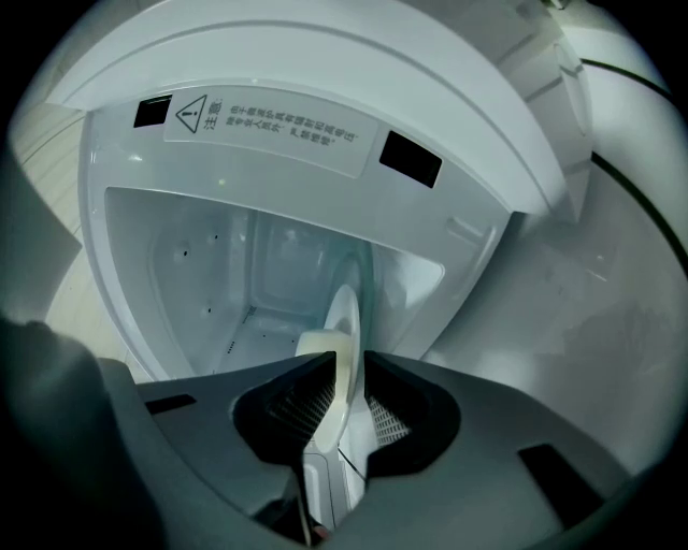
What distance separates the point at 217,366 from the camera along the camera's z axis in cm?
21.2

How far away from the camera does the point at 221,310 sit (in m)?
0.27

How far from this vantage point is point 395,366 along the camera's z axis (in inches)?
3.06

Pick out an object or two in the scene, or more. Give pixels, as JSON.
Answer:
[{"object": "warning label", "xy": [274, 128]}]

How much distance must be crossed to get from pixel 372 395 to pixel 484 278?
110 mm

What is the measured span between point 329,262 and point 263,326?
20.9 centimetres

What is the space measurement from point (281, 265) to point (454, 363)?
1.059 ft

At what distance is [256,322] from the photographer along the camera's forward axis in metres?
0.34

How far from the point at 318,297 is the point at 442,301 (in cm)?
31.0

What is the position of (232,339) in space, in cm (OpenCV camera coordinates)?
(-22.3, 13.1, 26.9)

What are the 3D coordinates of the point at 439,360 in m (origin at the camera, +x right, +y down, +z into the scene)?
(0.075, 0.071, 0.113)

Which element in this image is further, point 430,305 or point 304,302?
point 304,302

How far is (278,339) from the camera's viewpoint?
0.33m

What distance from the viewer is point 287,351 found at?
1.011 ft

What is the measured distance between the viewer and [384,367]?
0.08 m

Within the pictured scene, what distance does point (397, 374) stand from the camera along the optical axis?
0.07 m

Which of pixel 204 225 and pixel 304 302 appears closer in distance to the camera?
pixel 204 225
